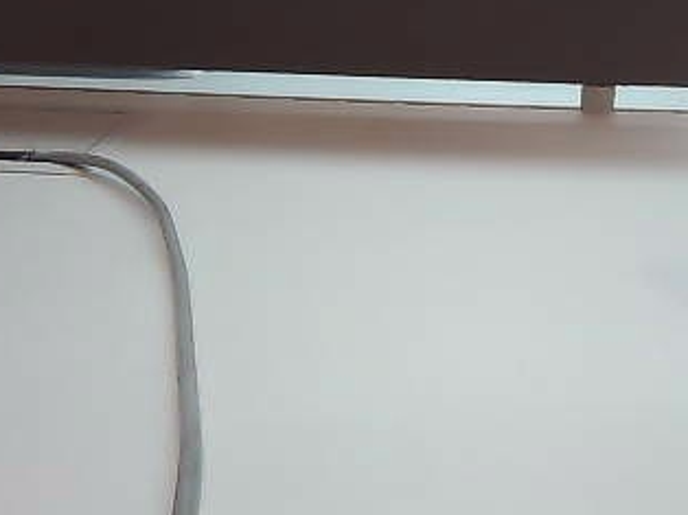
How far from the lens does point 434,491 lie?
34.6 centimetres

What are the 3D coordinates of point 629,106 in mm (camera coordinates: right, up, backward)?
(204, 109, -699)

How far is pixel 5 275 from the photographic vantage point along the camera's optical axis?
514 millimetres

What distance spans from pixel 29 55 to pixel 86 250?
27.8cm

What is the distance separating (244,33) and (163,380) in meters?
0.350

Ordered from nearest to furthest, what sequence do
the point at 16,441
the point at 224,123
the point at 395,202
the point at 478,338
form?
the point at 16,441 < the point at 478,338 < the point at 395,202 < the point at 224,123

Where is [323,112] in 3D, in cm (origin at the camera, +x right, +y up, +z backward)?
(-1.4, 10.1, -71.2)

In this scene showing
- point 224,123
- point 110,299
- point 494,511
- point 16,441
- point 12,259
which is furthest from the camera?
point 224,123

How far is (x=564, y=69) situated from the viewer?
664mm

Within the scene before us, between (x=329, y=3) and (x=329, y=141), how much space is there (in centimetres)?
9.5

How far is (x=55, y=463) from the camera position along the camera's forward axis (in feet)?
1.236

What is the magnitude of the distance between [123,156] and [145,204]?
7.9cm

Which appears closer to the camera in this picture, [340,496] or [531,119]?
[340,496]

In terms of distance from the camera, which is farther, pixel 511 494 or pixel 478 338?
pixel 478 338

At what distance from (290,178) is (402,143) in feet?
0.287

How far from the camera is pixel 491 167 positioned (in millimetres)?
609

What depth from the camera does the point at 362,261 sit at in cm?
50.6

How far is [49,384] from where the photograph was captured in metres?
0.424

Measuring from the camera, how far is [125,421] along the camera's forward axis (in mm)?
397

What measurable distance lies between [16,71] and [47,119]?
0.101 m

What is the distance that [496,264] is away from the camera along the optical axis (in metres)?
0.496

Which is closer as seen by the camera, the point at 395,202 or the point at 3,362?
the point at 3,362

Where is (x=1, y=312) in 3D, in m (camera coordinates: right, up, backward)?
(-0.155, -0.026, -0.480)
